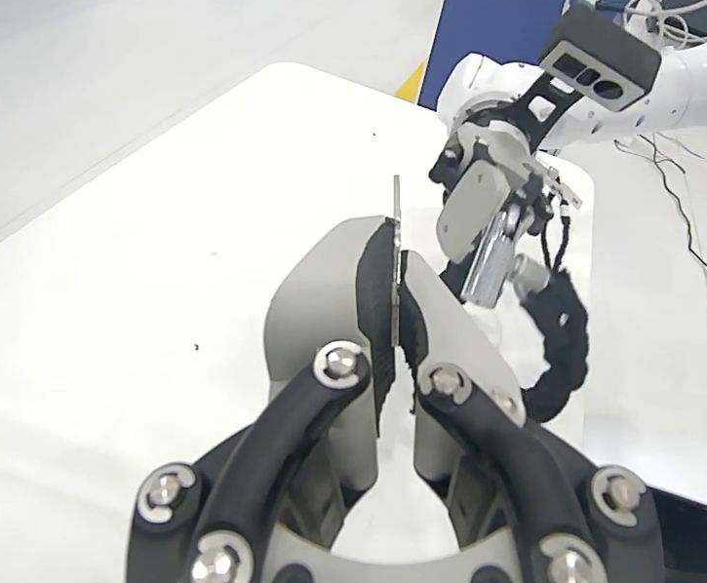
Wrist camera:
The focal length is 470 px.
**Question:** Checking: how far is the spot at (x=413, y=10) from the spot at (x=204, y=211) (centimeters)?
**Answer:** 276.2 cm.

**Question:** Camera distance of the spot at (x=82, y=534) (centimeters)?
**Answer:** 30.1 cm.

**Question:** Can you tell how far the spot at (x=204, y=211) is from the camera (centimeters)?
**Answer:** 55.3 cm.

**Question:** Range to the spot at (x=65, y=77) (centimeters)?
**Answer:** 177.0 cm.

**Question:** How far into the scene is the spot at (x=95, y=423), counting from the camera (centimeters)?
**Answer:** 38.1 cm.

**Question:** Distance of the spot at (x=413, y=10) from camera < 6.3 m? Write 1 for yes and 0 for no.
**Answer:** 1

